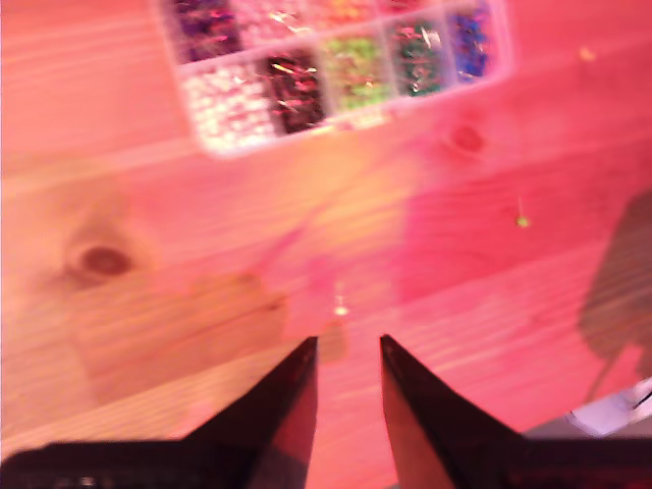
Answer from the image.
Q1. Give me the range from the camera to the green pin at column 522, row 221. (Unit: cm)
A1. Around 21.6 cm.

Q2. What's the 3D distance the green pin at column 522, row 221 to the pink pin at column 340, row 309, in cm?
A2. Around 9.5 cm.

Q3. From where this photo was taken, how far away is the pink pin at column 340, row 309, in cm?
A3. Around 20.2 cm.

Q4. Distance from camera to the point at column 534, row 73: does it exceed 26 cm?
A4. Nope.

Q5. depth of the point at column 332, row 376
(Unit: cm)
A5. Around 20.6 cm.

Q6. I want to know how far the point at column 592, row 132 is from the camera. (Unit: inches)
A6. Around 8.6 in.

